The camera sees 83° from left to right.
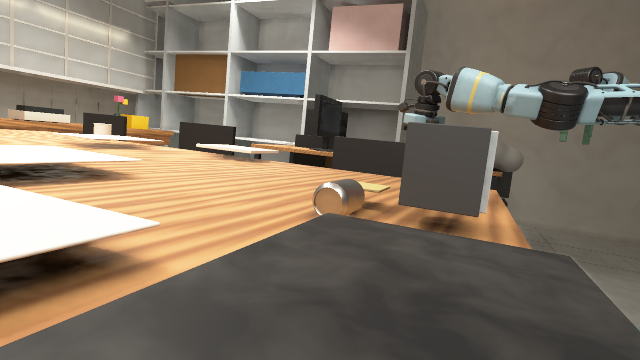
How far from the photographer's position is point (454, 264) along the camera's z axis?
0.821ft

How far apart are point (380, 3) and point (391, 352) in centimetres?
502.5

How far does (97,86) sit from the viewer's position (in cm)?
531.7

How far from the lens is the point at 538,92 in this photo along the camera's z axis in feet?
2.713

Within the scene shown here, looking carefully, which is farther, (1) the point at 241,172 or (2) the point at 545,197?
(2) the point at 545,197

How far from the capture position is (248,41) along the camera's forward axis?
5457 mm

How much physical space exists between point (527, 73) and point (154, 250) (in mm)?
5304

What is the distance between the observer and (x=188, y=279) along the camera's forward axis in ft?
0.603

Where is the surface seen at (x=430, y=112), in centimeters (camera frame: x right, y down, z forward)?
(30.4, -18.5, 100.0)

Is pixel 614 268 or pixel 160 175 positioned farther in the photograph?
pixel 614 268

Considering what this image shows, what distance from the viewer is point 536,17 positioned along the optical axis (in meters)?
4.571

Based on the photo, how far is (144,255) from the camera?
0.388 m

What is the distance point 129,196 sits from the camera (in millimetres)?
677

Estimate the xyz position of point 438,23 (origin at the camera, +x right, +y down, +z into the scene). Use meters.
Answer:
(1.635, -2.160, 5.020)

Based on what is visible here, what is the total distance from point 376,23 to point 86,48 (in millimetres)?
3877

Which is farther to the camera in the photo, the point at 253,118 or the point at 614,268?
the point at 253,118

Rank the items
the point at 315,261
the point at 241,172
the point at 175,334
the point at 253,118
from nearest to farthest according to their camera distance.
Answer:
1. the point at 175,334
2. the point at 315,261
3. the point at 241,172
4. the point at 253,118

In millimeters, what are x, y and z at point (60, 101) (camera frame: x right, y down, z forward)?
(-3799, -1149, 5326)

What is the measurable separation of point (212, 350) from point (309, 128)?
4.669 m

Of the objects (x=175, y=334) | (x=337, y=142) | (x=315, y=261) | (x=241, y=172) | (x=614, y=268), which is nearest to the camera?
(x=175, y=334)

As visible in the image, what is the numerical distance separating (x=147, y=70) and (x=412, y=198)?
20.525ft

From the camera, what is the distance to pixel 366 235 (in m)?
0.305

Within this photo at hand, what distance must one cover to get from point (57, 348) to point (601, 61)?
5.650m
